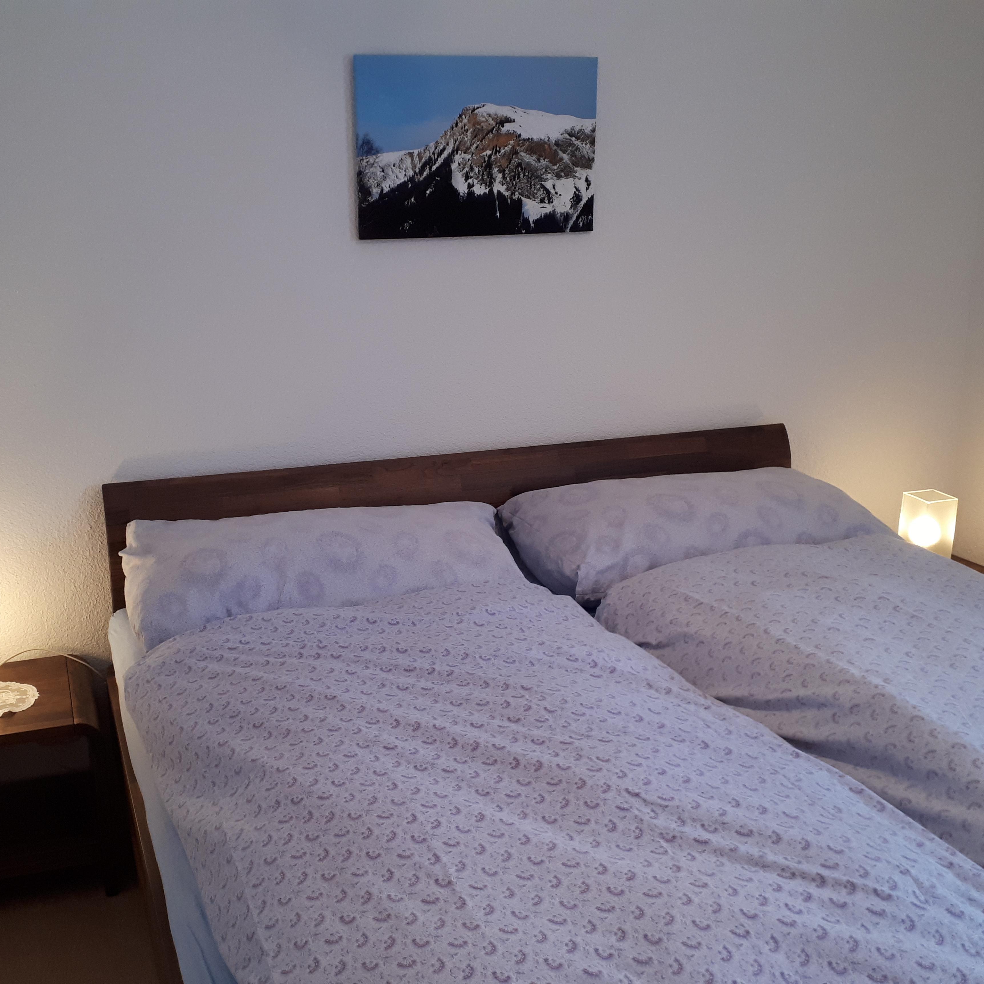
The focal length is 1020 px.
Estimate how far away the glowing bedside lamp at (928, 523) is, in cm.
290.3
